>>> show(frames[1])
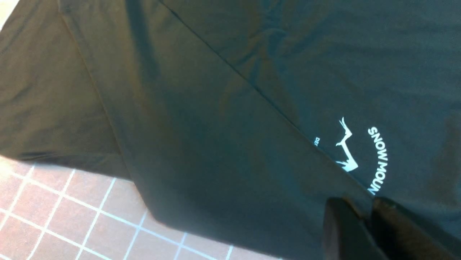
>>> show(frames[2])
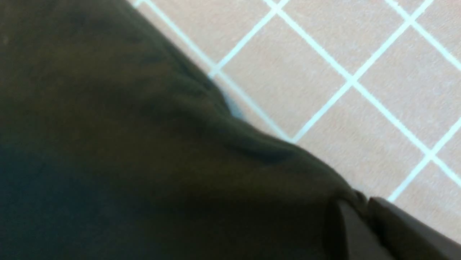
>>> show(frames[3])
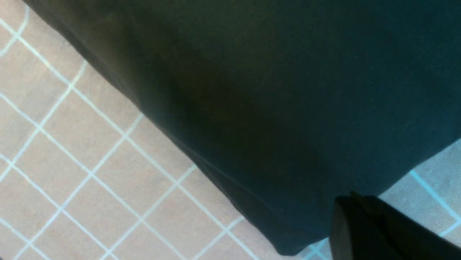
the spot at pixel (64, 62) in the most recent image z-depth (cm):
22
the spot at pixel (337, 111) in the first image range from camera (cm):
36
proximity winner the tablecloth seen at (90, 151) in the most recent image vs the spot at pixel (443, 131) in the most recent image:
spot at pixel (443, 131) in the most recent image
